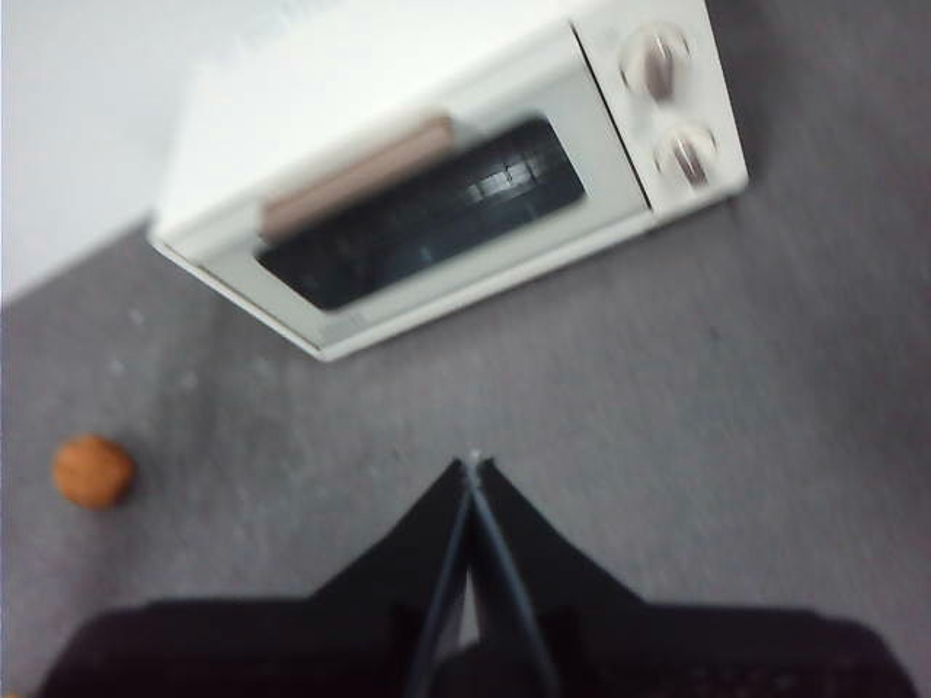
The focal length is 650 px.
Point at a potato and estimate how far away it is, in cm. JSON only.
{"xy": [93, 471], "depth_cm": 60.3}
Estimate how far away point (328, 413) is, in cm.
56.2
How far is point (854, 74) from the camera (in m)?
0.484
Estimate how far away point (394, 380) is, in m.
0.547
